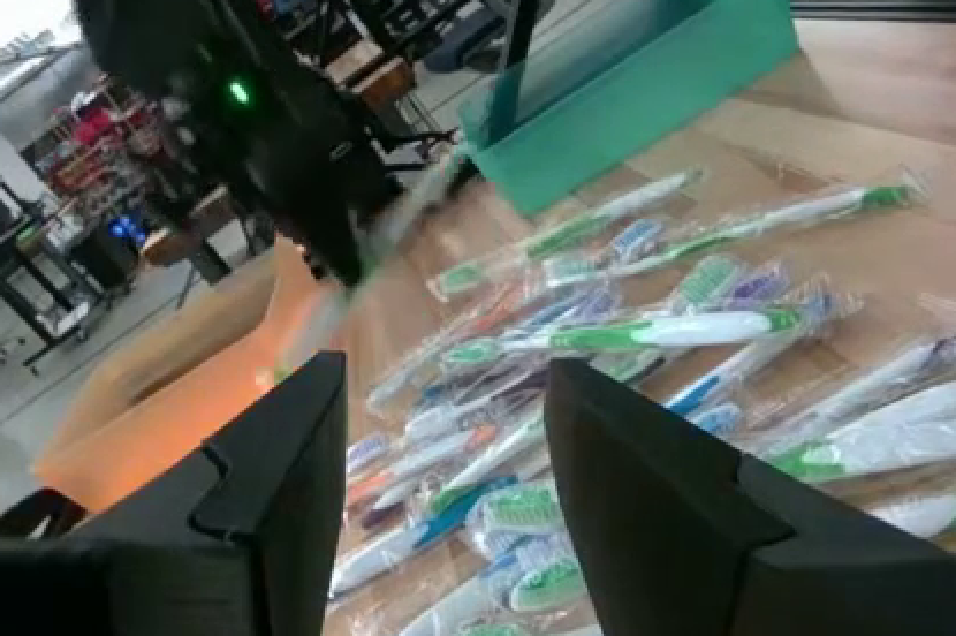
Project the fingertip-to-toothbrush at (874, 450) vector onto the approach axis: how long is it? Answer: 11.6 cm
Before approaching the toothbrush at (874, 450), how far must I move horizontally and vertically to be lined up? Answer: right: 15.1 cm; down: 8.5 cm
